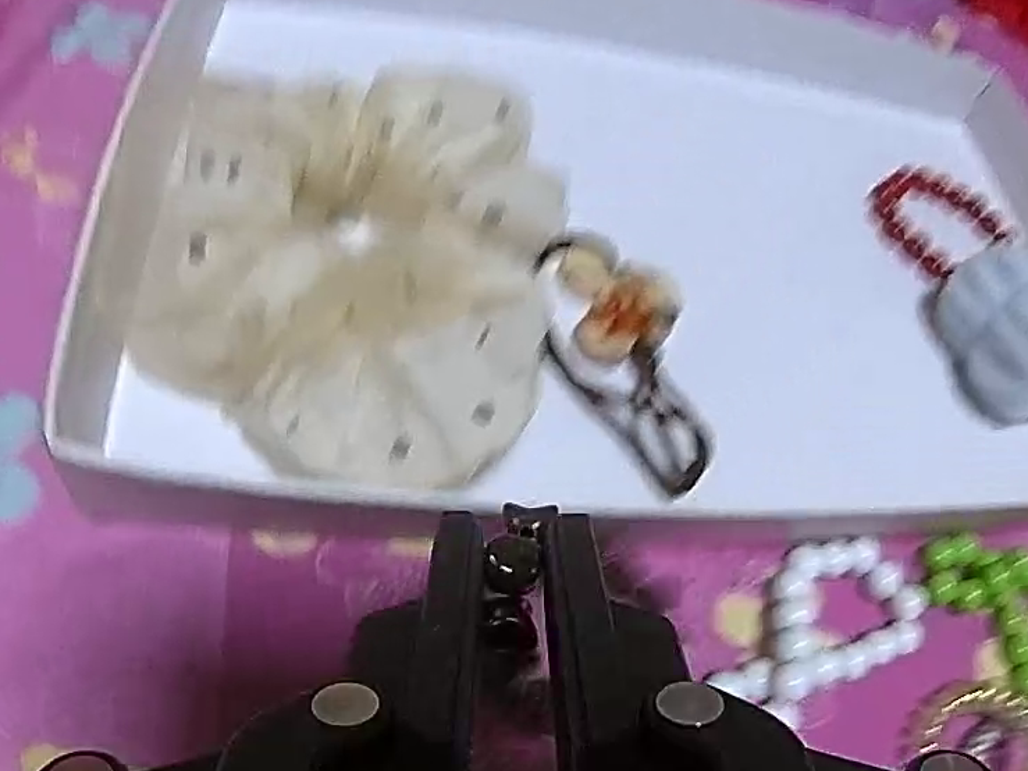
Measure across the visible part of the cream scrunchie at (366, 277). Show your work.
True size ≈ 9.3 cm
Opposite edges: (150, 242), (546, 298)
Size in pixels = √((546 - 150)² + (298 - 242)²) = 400 px
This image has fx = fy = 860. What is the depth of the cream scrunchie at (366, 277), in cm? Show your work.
Distance from the camera = focal length × true size / size in pixels = 860 × 9.3 / 400 = 20.0 cm
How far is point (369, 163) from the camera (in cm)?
21.0
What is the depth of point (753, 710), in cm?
7.6
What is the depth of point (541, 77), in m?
0.294
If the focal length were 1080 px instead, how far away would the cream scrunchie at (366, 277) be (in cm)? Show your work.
Distance from the camera = focal length × true size / size in pixels = 1080 × 9.3 / 400 = 25.1 cm
